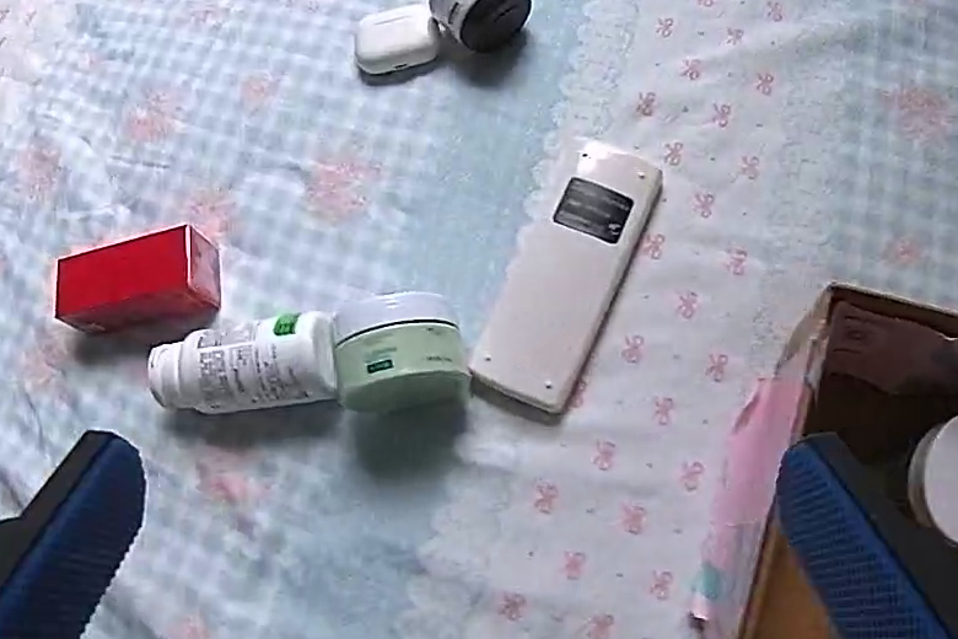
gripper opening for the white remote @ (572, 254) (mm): 60
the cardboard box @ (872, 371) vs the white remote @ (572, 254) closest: cardboard box
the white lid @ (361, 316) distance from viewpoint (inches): 14.6
